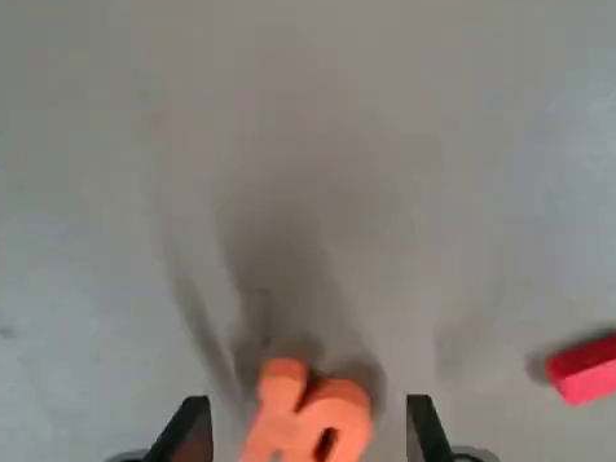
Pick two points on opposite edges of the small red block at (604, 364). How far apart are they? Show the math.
Physical span: about 1.7 cm
Edge pixels: (596, 341), (614, 392)
Span in pixels = sqrt((614 - 596)^2 + (392 - 341)^2) = 54 px
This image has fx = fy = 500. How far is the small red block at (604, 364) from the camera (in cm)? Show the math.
Distance from the camera = focal length * physical span / span in pixels = 500 * 1.7 / 54 = 15.7 cm
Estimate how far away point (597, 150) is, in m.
0.15
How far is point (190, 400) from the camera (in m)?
0.14
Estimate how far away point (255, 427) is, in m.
0.15
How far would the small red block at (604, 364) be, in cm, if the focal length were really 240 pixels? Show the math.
Distance from the camera = focal length * physical span / span in pixels = 240 * 1.7 / 54 = 7.6 cm
